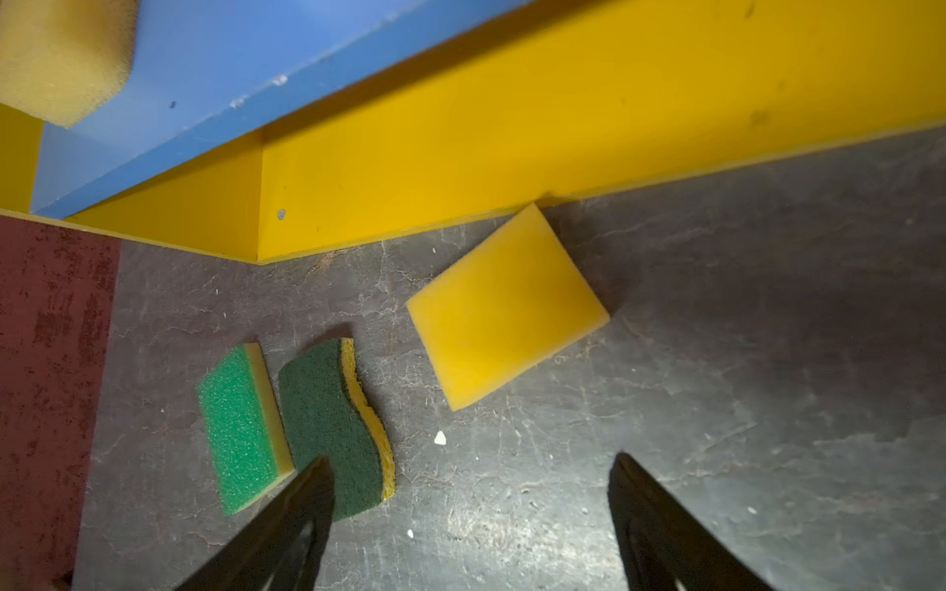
<question>Aligning with the yellow sponge at (x=510, y=304). Lateral correction? Vertical correction?</question>
<answer>right: 0.022 meters and up: 0.000 meters</answer>
<question>how much do we shift the wrist sideways to center the fingers on the blue board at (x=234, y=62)</question>
<answer>left: 0.081 meters</answer>
<question>From the wrist camera view, is the dark green sponge at (x=330, y=419) on the gripper's left side?</question>
<answer>yep</answer>
<question>In the wrist image, what vertical offset does the blue board have from the end effector's pointing axis?</question>
<answer>up: 0.102 meters</answer>
<question>Moving forward 0.2 meters along where it's aimed, does the hand stay short of the blue board?</question>
<answer>nope</answer>
